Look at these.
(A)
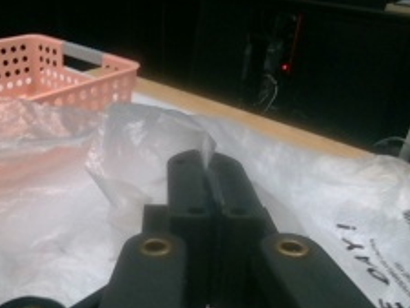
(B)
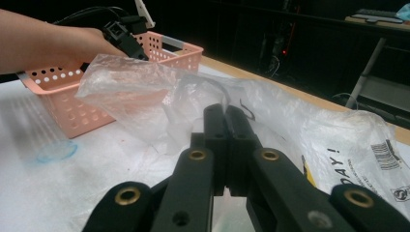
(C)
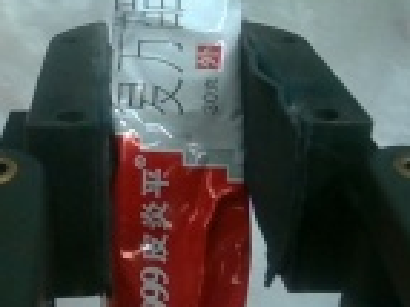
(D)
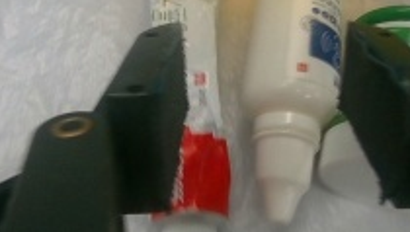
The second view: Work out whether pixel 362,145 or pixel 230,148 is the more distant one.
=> Pixel 362,145
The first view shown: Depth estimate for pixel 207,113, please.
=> 0.57 m
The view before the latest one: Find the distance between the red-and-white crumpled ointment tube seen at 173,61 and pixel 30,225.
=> 0.04 m
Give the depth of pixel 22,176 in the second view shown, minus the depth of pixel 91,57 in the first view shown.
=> -0.23 m
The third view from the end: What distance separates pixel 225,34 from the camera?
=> 1.49 m
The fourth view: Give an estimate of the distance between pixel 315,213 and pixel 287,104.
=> 0.03 m
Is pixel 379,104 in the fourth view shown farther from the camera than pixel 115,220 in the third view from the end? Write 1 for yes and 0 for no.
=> 1
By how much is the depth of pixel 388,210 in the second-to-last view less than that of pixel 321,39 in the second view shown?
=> 1.51 m
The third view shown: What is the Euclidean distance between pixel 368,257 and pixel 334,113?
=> 0.02 m
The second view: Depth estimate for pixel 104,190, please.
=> 0.24 m
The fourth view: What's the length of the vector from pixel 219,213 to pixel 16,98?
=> 0.07 m
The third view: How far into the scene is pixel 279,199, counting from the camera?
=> 0.09 m
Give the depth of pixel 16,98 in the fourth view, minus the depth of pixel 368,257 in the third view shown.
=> 0.05 m
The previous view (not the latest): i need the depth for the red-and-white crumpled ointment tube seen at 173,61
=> 0.10 m
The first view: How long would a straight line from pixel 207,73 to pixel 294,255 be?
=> 1.65 m
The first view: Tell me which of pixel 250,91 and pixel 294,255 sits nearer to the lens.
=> Pixel 294,255
